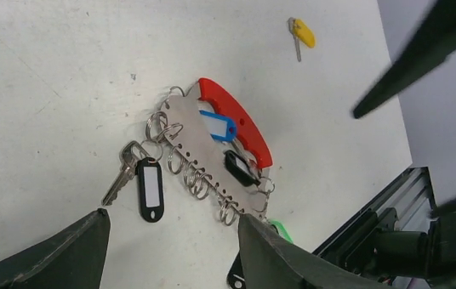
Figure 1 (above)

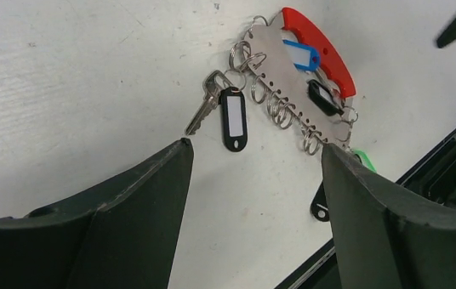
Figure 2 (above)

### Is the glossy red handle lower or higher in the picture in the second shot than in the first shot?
Higher

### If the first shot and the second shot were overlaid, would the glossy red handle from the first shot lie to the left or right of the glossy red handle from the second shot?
Left

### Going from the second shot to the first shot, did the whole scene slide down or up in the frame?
Down

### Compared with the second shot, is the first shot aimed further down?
No

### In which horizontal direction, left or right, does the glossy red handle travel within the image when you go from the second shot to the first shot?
Left

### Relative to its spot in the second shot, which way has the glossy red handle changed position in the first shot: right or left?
Left

